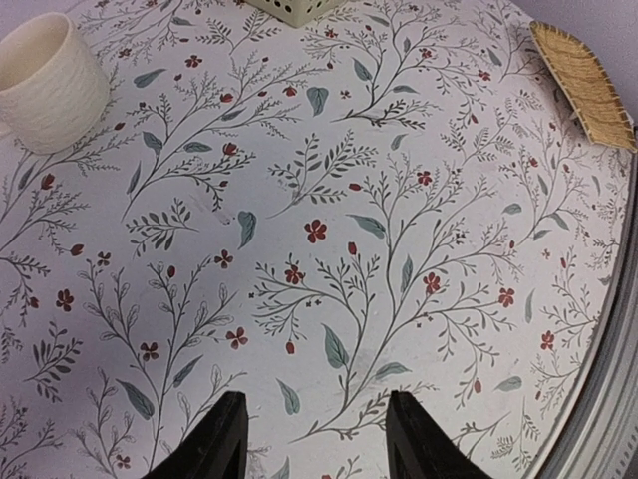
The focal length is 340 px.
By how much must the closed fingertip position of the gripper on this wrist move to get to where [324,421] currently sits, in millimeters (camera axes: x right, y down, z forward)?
(5, 73, 112)

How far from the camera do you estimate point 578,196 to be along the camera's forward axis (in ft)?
0.98

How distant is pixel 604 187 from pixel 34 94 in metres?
0.58

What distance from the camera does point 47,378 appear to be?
182 mm

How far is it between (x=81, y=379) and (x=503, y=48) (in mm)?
570

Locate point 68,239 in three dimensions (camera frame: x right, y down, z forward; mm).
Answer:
(-191, 4, 215)

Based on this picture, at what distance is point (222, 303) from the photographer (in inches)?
8.67

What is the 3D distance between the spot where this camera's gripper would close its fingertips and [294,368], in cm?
12.7

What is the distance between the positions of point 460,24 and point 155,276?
17.61 inches

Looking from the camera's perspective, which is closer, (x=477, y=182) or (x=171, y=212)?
(x=171, y=212)

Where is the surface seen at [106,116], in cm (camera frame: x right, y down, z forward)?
(-18.6, -10.5, 25.0)

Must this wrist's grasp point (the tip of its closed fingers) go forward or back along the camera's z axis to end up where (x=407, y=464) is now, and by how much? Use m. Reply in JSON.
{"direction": "back", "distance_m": 0.019}

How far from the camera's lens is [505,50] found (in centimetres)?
35.7

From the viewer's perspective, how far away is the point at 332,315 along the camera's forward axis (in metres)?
0.23

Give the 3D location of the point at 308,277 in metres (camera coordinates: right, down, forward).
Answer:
(-0.005, 0.030, 0.234)

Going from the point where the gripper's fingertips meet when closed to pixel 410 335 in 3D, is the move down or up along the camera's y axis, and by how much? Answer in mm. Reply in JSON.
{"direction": "down", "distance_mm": 21}

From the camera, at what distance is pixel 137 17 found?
0.29 metres

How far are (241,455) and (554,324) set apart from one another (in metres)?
0.29

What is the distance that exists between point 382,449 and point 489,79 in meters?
0.39

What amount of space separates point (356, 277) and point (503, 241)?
0.14m

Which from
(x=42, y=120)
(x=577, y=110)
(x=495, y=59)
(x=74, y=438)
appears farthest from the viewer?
(x=495, y=59)

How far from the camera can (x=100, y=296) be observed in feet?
0.68

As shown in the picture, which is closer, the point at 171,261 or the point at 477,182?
the point at 171,261

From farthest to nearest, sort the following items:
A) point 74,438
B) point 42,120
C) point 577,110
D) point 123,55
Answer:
point 577,110
point 123,55
point 42,120
point 74,438

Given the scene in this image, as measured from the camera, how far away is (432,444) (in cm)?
6.3

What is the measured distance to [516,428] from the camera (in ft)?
0.71
